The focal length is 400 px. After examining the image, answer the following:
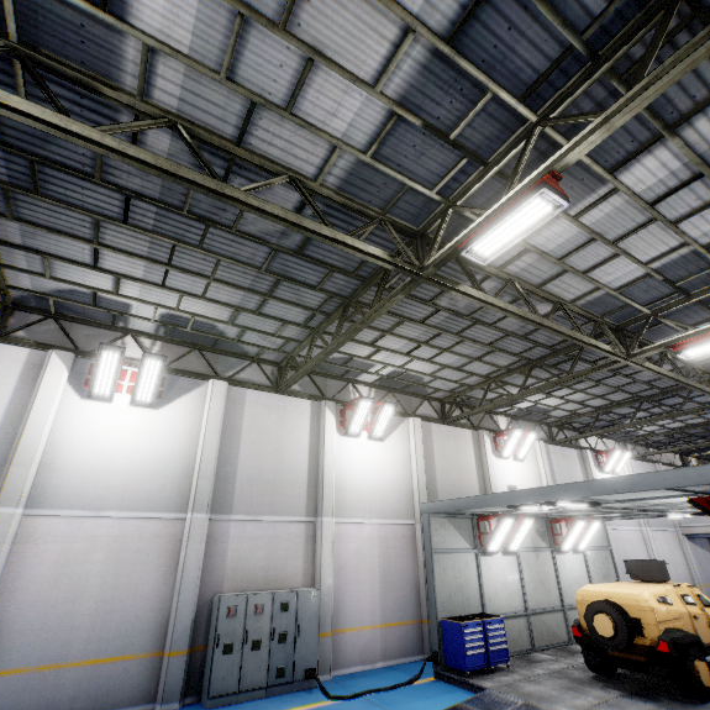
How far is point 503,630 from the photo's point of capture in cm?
1125

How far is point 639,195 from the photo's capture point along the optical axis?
7.40 m

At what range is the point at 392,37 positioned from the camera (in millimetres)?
5091

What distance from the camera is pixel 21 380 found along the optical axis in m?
9.97

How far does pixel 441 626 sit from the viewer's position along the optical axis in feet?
36.6

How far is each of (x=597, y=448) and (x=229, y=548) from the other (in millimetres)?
21147

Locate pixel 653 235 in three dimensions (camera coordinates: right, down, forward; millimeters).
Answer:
(6342, -2539, 8356)

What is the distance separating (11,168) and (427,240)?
7584 millimetres

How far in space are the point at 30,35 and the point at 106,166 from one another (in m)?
1.93

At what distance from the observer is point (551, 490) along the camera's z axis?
9198mm

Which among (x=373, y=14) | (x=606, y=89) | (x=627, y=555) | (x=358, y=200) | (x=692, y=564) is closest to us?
(x=373, y=14)

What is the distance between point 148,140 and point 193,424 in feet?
25.6

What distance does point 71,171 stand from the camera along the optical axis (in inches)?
267

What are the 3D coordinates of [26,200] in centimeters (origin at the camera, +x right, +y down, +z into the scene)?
(-616, -290, 745)

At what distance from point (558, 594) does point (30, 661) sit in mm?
15438

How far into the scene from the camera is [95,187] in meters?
7.18

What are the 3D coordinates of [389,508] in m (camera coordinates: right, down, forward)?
(1.24, 5.48, 14.11)

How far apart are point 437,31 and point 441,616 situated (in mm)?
13394

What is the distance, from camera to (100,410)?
10.6 m

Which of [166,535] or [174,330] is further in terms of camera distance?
[174,330]

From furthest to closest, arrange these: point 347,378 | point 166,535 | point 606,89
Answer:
point 347,378, point 166,535, point 606,89

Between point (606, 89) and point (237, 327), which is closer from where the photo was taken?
point (606, 89)

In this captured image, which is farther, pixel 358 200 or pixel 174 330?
pixel 174 330
